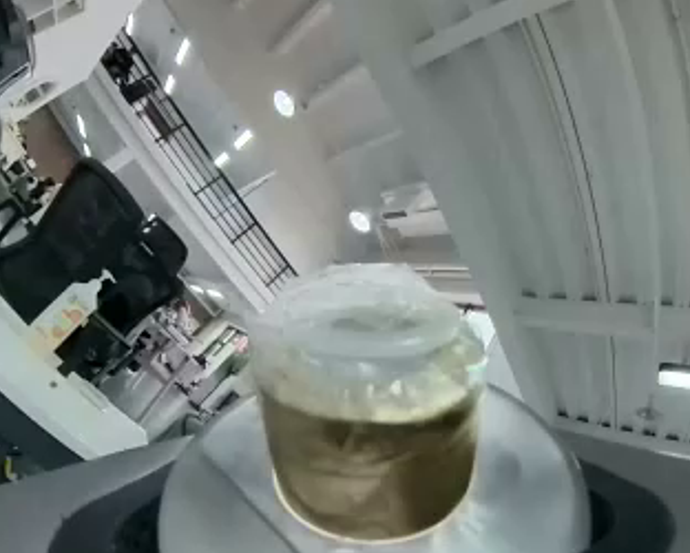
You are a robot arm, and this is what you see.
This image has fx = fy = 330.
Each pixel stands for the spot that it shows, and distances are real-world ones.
- What's the length of the vector from the spot at 127,3 to the spot at 144,36?
- 3.50 meters
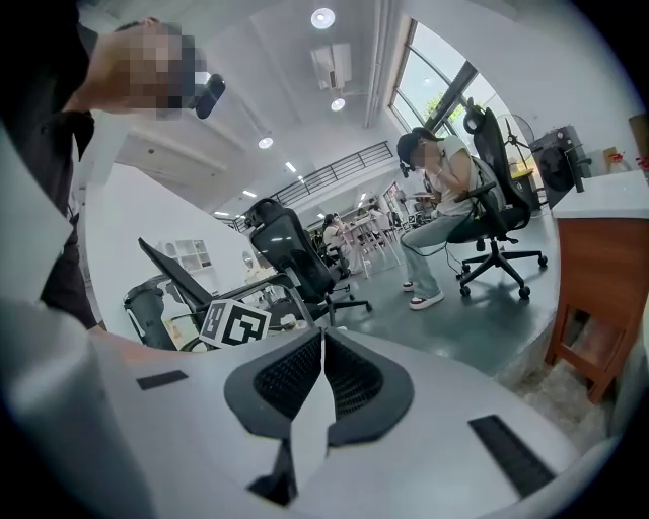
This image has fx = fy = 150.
- What's the length of the vector from the spot at 301,251 to the spot at 217,322?
- 0.87 meters
